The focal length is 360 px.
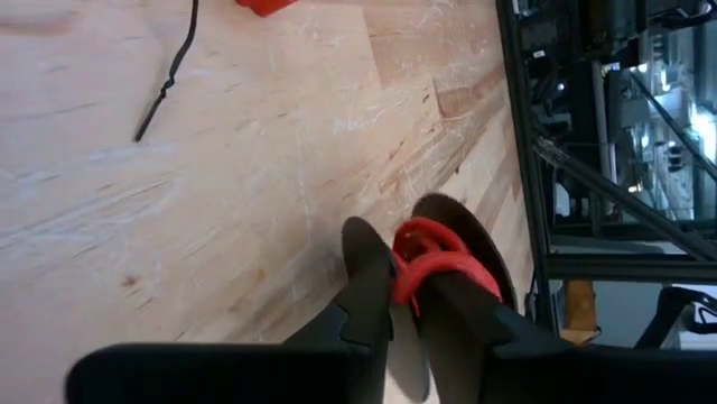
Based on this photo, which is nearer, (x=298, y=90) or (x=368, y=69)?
(x=298, y=90)

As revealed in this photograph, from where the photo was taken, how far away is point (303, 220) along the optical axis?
0.363 feet

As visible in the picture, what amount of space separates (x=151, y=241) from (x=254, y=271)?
2.8cm

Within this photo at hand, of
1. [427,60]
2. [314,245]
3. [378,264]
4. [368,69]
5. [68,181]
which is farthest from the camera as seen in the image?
[427,60]

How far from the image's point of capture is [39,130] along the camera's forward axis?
0.061 meters

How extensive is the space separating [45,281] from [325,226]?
7.2cm

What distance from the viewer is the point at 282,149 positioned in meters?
0.105

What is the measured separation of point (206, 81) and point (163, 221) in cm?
3.5

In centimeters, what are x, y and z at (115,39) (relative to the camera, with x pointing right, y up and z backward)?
(-4.9, 3.3, -7.1)

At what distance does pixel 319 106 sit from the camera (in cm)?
11.8

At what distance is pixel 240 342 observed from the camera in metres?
0.091

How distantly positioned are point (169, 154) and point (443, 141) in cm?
14.9

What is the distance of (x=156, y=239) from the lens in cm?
7.6

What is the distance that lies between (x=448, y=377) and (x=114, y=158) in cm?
7.9

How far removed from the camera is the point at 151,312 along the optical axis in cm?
7.4

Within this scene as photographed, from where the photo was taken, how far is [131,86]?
7.3 cm

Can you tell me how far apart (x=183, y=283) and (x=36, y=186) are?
0.032 metres

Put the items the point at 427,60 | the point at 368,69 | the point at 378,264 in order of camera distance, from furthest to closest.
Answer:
the point at 427,60, the point at 368,69, the point at 378,264

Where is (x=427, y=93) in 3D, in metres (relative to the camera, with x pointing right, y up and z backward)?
(0.033, 0.056, -0.183)

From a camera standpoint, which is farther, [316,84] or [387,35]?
[387,35]

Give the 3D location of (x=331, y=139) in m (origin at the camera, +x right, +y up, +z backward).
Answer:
(-0.010, 0.022, -0.122)

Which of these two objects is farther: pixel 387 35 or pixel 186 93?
pixel 387 35

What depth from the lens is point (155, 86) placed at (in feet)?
0.252
